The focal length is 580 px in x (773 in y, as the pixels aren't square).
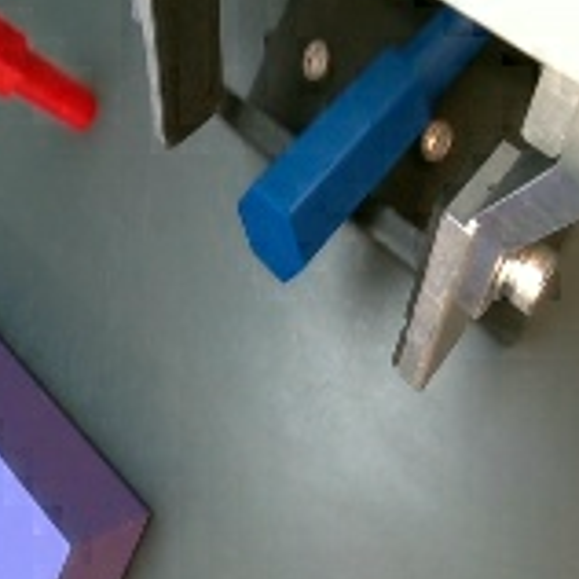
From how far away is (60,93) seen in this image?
0.788ft

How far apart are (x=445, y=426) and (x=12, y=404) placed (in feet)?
0.562

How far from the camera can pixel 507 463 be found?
197 millimetres

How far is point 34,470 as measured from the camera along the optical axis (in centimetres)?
20.5

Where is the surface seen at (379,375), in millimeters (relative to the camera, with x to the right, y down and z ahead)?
(33, 24, 213)

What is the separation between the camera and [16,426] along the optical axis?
8.63 inches

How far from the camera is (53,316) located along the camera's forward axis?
0.859ft

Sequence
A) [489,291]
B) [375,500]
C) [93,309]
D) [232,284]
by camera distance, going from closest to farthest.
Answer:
1. [489,291]
2. [375,500]
3. [232,284]
4. [93,309]

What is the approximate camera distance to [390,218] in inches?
6.60

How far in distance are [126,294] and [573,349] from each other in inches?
6.92

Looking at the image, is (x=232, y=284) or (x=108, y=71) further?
(x=108, y=71)

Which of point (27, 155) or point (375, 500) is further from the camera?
point (27, 155)

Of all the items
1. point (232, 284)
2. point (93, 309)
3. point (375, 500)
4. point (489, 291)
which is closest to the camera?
point (489, 291)

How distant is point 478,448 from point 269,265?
96 mm

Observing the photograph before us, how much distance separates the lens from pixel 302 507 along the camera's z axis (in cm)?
21.8

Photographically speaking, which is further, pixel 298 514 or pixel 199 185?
pixel 199 185

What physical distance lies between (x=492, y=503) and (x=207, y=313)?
0.397 ft

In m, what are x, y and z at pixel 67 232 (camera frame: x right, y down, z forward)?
(-0.103, -0.020, 0.263)

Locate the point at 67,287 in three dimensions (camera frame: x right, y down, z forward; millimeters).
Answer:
(-103, -1, 261)

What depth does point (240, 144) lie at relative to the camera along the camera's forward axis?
238mm

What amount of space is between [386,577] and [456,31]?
141 millimetres

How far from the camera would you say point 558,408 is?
19.4 cm

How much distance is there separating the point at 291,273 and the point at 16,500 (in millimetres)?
123
